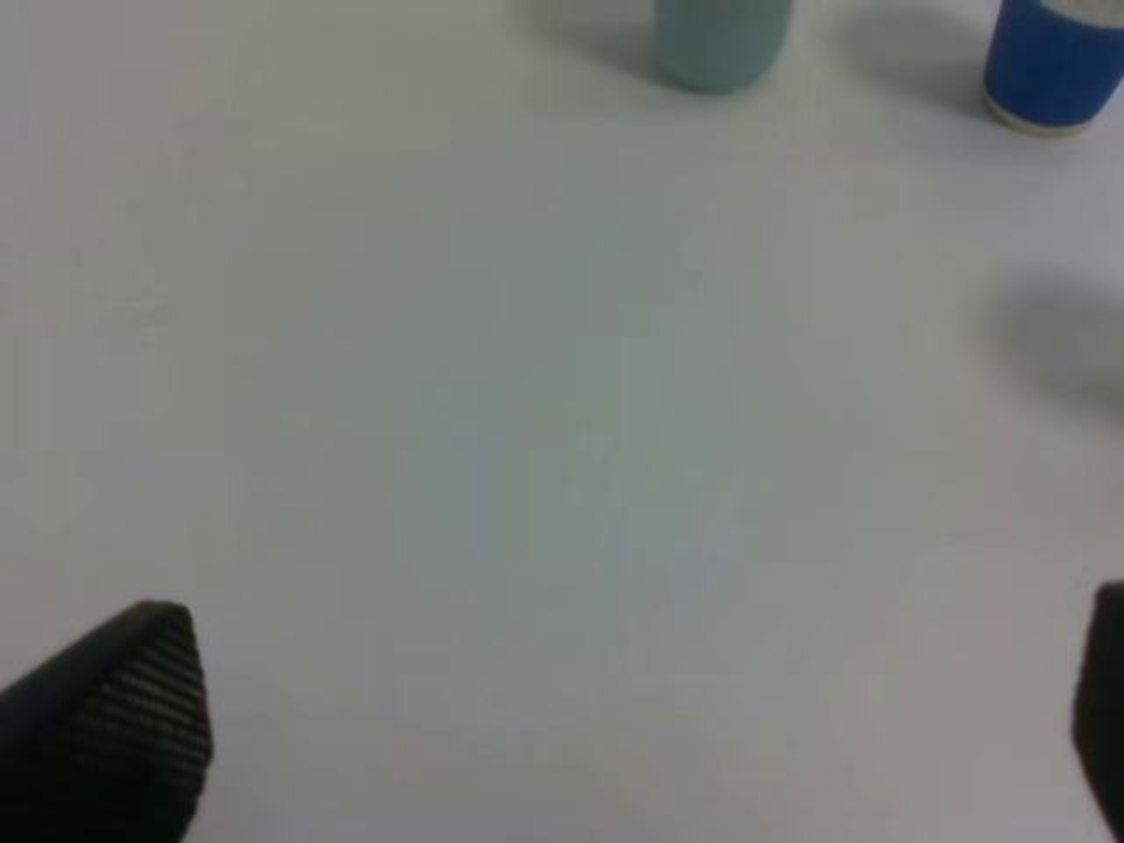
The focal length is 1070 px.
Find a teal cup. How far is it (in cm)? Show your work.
Location: (719, 39)
Endpoints: (650, 47), (780, 47)
Apparent size = 780 − 650 = 130 px
True size ≈ 5.5 cm
Depth = focal length × true size ÷ apparent size = 1070 × 5.5 ÷ 130 = 45.3 cm
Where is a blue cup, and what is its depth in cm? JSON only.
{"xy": [1058, 67], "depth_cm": 41.2}
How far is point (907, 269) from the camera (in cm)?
40.6
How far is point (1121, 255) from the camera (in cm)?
41.1
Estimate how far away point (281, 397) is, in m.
0.366
